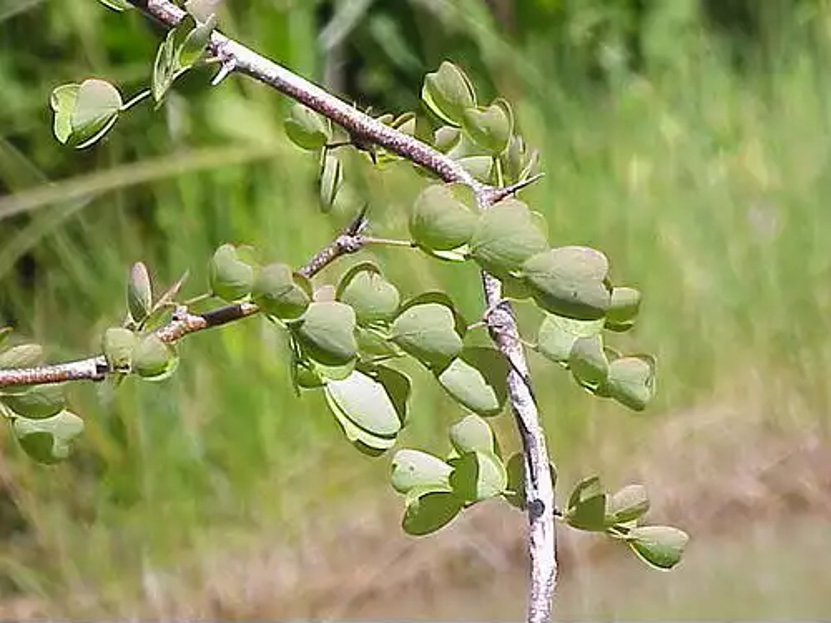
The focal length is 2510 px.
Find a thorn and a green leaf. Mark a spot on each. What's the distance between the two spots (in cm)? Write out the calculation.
Thorn: at (514, 186), depth ≈ 54.9 cm
Green leaf: at (569, 281), depth ≈ 51.7 cm
Offset across the image ≈ 2.3 cm
Depth offset = 54.9 - 51.7 = 3.2 cm
Total distance = sqrt(offset across the image^2 + depth offset^2) = sqrt(2.3^2 + 3.2^2) = 3.9 cm
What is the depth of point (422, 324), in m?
0.533
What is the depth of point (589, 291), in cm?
51.6
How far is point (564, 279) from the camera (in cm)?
51.7
